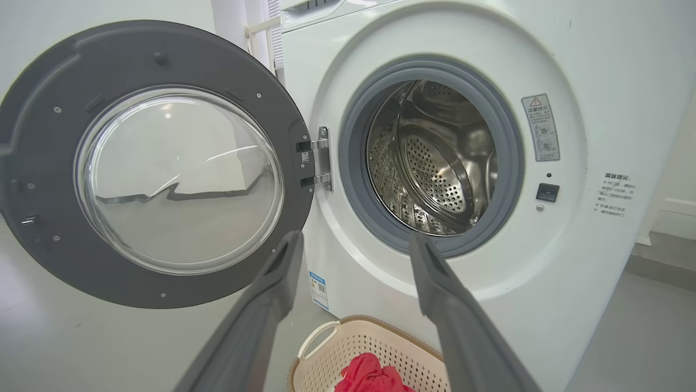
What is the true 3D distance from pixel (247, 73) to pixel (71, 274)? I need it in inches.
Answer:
15.9 inches
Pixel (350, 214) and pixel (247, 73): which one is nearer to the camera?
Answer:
pixel (247, 73)
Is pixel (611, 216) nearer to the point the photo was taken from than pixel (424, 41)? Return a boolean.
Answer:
true
